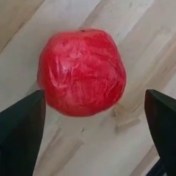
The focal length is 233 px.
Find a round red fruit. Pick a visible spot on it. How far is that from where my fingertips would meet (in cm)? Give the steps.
Where the fingertips would meet: at (98, 98), depth ≈ 11.0 cm
Round red fruit: at (81, 72), depth ≈ 17.5 cm
Ahead = object depth - fingertip depth = 17.5 - 11.0 = 6.5 cm
Right of the fingertips ≈ -0.6 cm
Down from the fingertips ≈ -0.8 cm
Straight-line distance = √(ahead² + right² + down²) = √(6.5² + (-0.6)² + (-0.8)²) = 6.6 cm
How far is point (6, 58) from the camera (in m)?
0.23
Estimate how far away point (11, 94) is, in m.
0.24
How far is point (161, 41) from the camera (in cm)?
26.2
